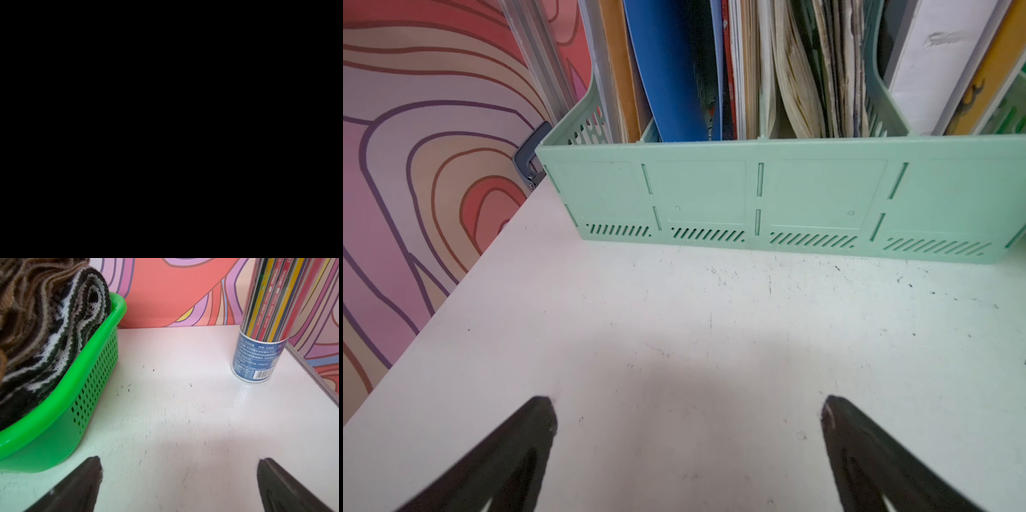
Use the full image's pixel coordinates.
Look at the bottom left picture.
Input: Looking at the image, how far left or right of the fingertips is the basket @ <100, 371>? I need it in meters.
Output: Left 0.108 meters
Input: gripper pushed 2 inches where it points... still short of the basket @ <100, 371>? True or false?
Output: True
